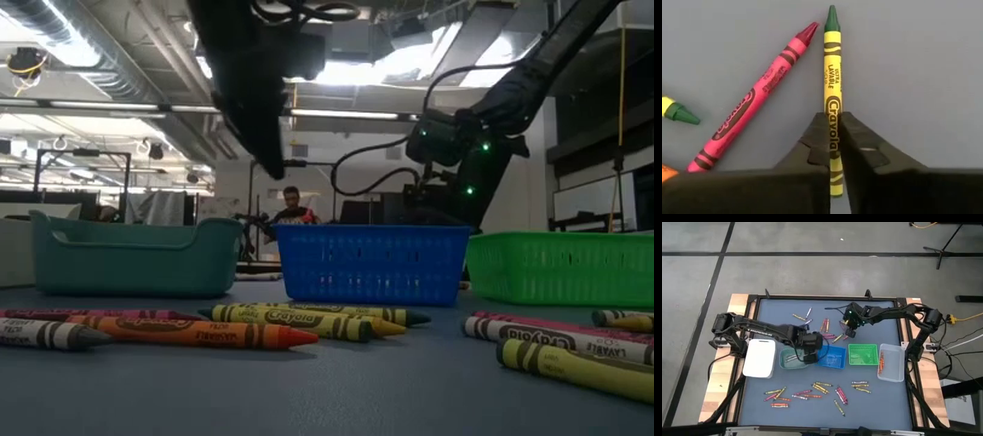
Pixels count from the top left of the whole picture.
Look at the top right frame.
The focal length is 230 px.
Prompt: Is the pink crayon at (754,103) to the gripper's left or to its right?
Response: left

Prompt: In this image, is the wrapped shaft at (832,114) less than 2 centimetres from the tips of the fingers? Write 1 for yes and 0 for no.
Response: 1

